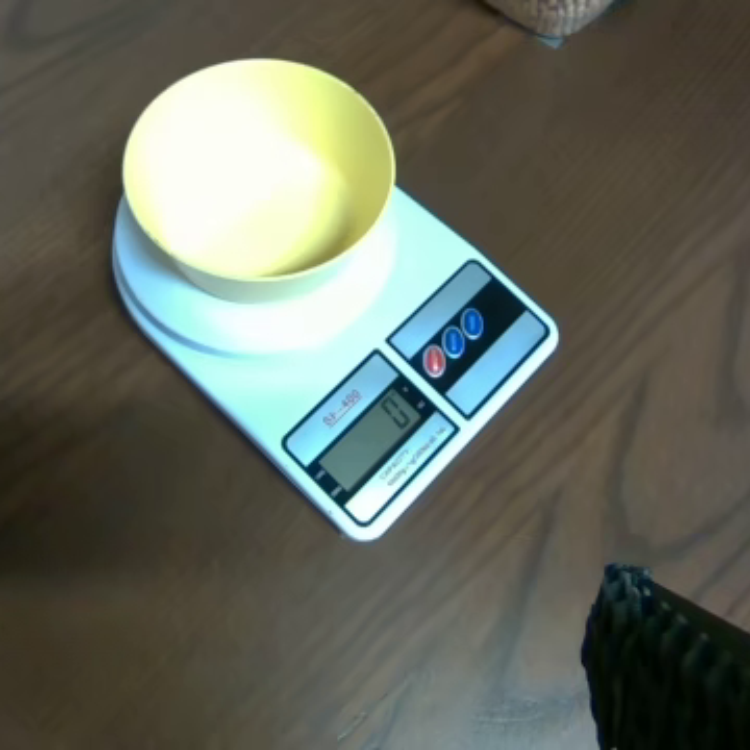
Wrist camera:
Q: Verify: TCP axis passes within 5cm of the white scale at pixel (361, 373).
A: No.
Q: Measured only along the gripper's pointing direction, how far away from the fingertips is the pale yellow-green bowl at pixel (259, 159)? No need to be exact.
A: Roughly 28cm ahead of the tips.
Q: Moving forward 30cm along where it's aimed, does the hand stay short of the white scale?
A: No.
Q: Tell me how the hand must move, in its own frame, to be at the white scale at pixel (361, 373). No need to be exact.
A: Move 4cm right, 7cm down and 22cm forward.
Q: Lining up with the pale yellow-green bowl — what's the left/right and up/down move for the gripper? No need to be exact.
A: Move the gripper 1cm left and 2cm up.
